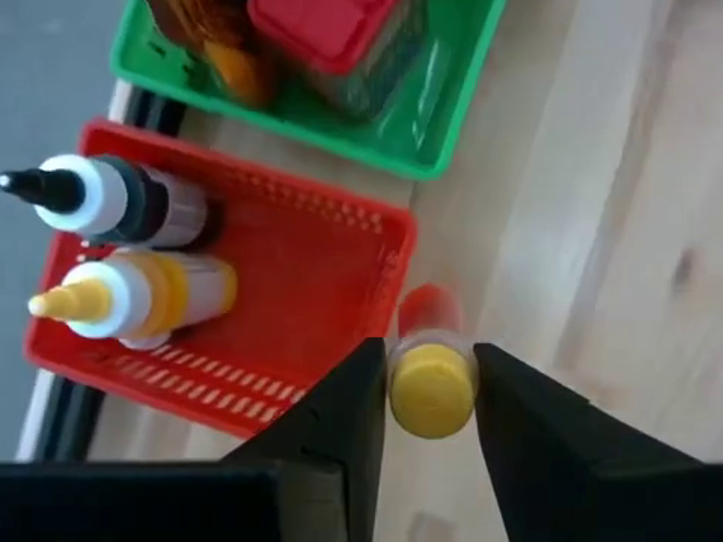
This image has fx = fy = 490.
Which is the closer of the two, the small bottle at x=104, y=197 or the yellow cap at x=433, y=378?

yellow cap

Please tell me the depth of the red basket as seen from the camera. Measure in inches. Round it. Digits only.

10

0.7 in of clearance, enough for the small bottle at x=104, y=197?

No.

